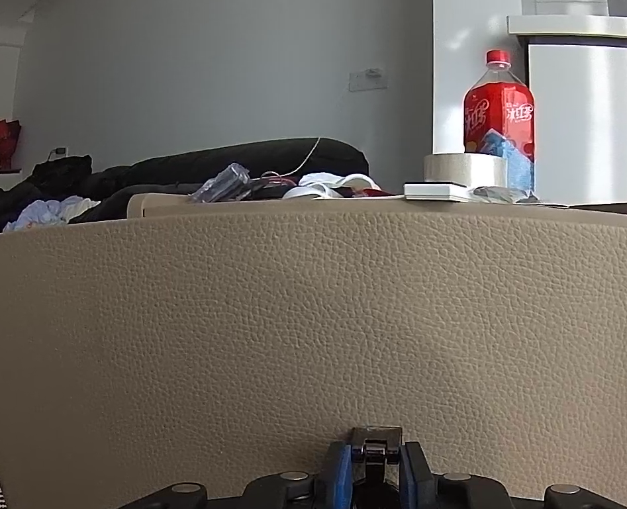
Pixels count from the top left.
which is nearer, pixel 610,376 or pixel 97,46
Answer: pixel 610,376
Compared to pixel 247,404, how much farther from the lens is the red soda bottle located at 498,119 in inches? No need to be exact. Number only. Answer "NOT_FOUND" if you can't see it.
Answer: 15
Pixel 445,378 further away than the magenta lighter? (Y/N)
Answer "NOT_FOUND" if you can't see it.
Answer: NOT_FOUND
